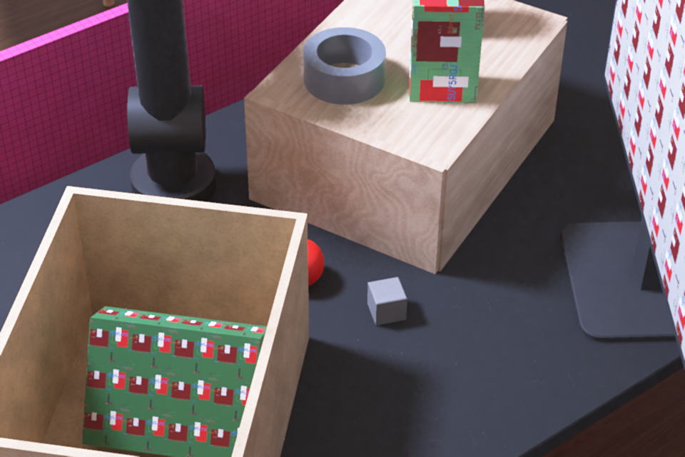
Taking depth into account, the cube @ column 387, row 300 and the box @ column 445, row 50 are 0.3 metres apart.
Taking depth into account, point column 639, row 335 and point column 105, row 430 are 0.7 metres apart.
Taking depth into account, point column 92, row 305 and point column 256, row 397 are 0.4 metres apart.
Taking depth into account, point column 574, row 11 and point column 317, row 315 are 0.8 metres apart.
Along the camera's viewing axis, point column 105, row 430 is 1.7 metres out.
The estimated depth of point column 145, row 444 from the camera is 1.7 metres.
